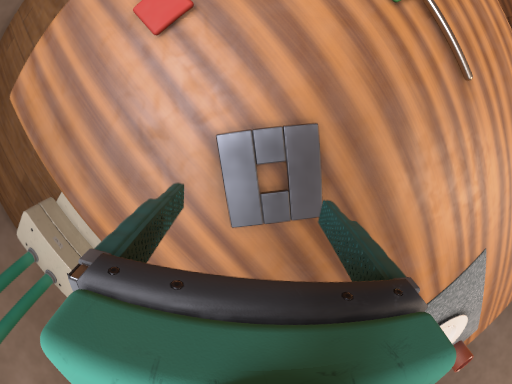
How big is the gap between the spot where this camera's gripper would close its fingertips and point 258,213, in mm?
65

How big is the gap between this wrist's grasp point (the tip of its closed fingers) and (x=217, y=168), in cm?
7.8

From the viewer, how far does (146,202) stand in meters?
0.148

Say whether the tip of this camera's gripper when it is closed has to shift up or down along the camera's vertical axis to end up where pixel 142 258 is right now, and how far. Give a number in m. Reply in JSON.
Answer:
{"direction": "down", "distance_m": 0.027}

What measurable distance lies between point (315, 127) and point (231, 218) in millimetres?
145

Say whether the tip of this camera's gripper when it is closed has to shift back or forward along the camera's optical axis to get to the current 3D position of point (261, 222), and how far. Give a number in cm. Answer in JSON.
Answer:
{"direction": "forward", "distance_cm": 6.7}

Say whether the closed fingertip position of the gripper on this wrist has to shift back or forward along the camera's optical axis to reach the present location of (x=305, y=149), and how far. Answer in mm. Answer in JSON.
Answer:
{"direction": "forward", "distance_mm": 40}

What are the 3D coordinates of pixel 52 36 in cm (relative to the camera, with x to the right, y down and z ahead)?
(-31.1, -23.8, 18.7)

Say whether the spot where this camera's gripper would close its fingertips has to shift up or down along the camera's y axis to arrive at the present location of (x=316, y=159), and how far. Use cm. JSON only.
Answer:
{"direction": "up", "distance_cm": 4.8}

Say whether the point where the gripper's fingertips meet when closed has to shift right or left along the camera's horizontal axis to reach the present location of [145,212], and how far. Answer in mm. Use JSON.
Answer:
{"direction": "left", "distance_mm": 68}

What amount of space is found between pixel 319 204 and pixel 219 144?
138mm

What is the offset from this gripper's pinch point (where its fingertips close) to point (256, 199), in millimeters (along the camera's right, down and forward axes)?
(3, -2, 58)

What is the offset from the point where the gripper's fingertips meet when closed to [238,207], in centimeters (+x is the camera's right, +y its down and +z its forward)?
(-1.8, 0.7, 6.1)

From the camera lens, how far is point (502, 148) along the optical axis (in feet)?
0.823

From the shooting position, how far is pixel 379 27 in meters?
0.205

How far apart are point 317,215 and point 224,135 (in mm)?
147

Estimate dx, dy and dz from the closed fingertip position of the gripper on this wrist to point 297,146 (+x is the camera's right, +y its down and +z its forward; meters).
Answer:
(0.049, -0.062, 0.039)

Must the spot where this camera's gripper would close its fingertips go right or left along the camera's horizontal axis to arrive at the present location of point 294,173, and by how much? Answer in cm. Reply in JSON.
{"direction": "right", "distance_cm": 4.6}

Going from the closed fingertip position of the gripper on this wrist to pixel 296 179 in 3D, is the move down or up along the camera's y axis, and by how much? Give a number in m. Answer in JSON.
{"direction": "up", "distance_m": 0.025}

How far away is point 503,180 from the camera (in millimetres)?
272
